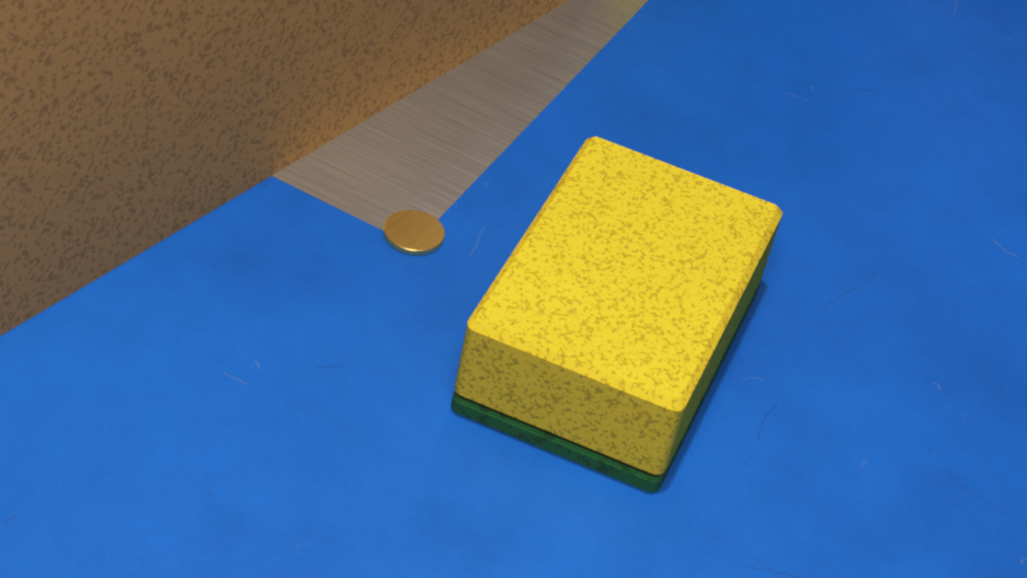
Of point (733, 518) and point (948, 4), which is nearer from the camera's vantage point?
point (733, 518)

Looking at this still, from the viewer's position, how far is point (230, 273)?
2.001 ft

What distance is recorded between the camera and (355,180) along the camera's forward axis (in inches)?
25.51

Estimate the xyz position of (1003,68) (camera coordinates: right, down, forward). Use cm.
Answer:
(17.1, -7.7, 74.7)

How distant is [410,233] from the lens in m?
0.631

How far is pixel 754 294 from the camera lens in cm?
63.1

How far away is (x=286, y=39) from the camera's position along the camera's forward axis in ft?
1.999

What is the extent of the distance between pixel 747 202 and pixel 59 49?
0.661 feet

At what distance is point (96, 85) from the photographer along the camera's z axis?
0.551 metres

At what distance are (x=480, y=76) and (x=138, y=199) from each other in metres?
0.145

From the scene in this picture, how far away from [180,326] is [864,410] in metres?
0.194

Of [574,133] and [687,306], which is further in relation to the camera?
[574,133]

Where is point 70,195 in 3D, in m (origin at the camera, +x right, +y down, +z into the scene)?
(-0.117, -0.025, 0.568)

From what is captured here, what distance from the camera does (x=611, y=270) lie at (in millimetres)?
584

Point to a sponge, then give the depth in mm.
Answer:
(615, 312), 572 mm

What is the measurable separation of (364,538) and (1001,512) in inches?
6.98

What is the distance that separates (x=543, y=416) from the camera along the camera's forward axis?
570 millimetres

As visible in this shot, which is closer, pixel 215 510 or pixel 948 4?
pixel 215 510
